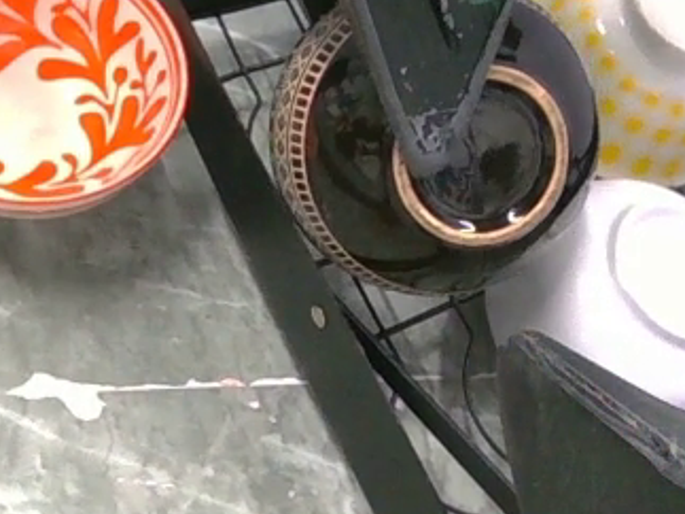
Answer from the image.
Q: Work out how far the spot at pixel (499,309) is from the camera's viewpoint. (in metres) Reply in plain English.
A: The camera is 0.373 metres from the spot at pixel (499,309).
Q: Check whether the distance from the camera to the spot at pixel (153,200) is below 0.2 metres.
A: nope
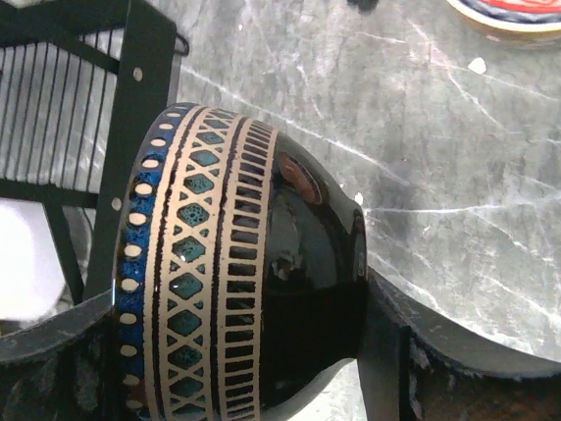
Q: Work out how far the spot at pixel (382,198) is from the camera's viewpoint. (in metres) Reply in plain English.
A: The camera is 0.271 metres from the spot at pixel (382,198).
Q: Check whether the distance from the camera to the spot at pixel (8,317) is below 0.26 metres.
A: nope
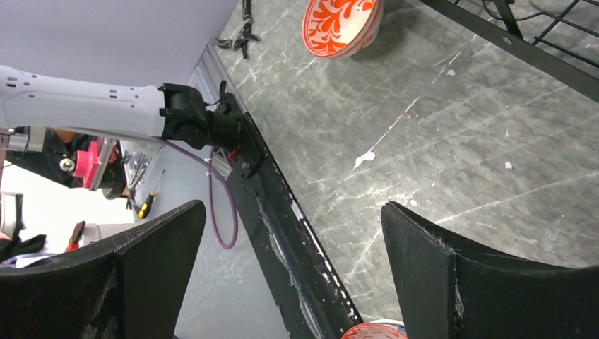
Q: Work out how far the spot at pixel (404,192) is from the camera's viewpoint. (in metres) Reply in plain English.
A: The camera is 0.337 metres from the spot at pixel (404,192).
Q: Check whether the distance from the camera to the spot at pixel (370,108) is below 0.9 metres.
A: yep
